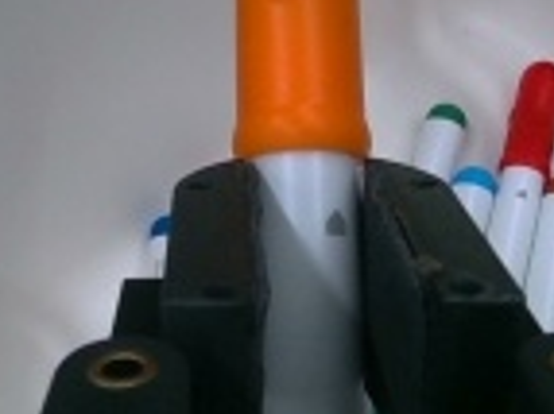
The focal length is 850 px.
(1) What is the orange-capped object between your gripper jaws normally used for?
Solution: Writing or drawing
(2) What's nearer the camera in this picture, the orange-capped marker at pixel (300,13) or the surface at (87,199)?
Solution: orange-capped marker at pixel (300,13)
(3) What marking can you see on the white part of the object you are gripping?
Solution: A small grey pointed mark
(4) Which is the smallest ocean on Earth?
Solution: The Arctic Ocean
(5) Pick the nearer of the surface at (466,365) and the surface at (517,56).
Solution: surface at (466,365)
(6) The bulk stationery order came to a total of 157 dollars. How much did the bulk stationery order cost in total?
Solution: The bulk stationery order cost 157 dollars.
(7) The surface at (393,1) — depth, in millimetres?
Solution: 307
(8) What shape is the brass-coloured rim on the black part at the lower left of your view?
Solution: A round ring
